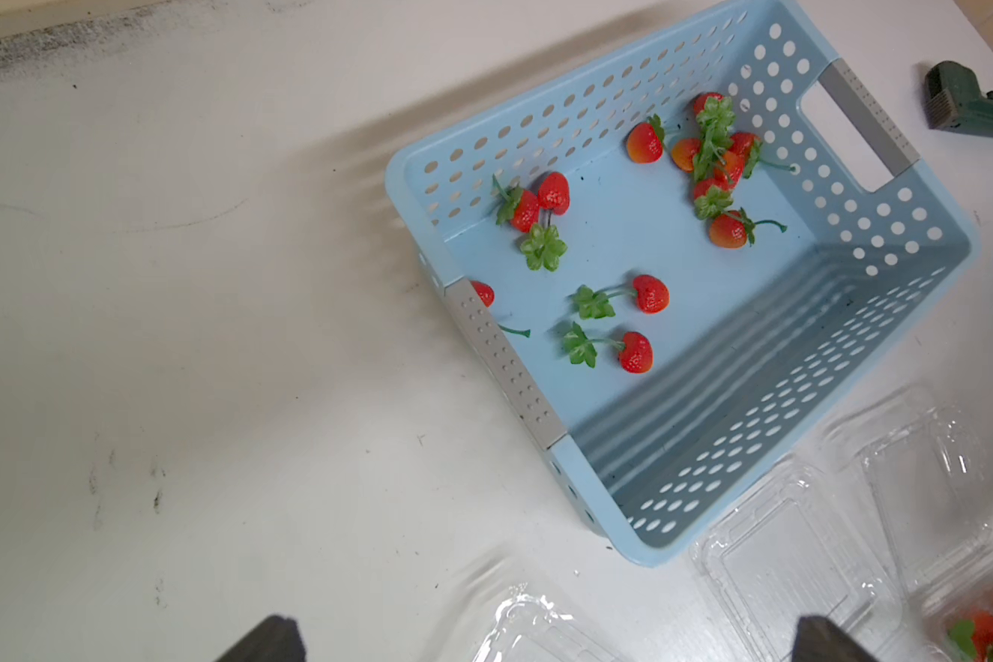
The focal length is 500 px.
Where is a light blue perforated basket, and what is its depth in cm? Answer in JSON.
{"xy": [782, 316], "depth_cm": 35.5}
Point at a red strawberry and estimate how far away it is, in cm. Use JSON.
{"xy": [652, 295], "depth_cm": 32.4}
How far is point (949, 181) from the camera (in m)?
0.437
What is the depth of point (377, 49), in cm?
34.8
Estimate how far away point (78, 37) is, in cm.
30.4
